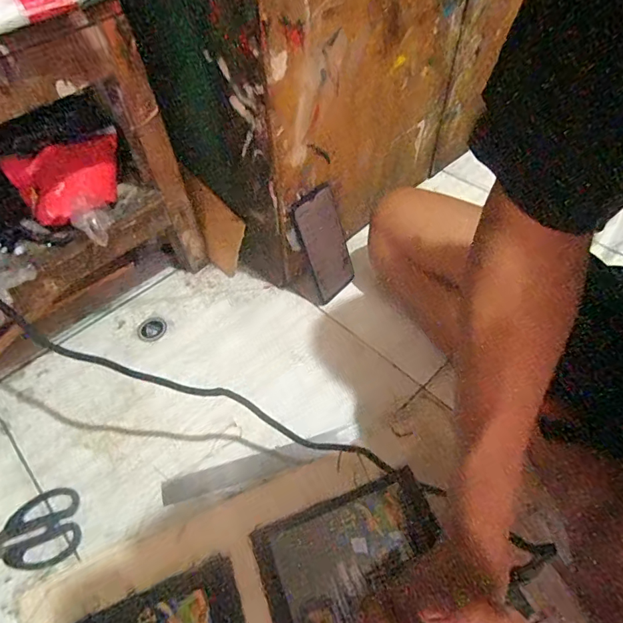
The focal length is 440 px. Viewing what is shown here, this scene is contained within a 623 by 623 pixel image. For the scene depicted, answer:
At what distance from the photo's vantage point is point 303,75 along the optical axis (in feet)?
1.46

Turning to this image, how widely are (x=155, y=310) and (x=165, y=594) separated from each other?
35.8cm

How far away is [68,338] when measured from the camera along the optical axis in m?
0.60

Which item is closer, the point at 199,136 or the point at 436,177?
the point at 199,136

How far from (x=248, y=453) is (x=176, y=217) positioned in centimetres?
31.3

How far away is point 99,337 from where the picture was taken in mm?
598

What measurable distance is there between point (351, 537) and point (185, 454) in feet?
0.67

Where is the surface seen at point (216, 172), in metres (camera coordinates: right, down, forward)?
(-0.119, -0.175, 0.557)

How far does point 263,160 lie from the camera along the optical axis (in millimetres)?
491

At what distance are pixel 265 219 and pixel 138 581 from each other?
1.353 ft

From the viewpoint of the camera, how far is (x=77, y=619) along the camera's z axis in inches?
15.23

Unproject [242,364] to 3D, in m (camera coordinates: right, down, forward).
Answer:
(-0.089, 0.069, 0.573)

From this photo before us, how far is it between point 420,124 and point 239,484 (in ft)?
1.84

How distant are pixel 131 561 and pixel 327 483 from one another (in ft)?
0.64

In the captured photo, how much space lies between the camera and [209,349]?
59.0 centimetres

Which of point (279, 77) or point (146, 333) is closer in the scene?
point (279, 77)

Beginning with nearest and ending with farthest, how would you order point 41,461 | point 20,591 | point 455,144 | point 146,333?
point 20,591
point 41,461
point 146,333
point 455,144

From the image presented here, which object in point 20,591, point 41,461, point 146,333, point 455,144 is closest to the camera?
point 20,591

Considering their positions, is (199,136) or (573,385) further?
(199,136)

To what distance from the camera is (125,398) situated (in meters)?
0.55

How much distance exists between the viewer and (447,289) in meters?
0.50

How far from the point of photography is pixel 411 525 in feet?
1.37

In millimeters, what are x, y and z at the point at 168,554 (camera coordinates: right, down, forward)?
(-132, 225, 410)
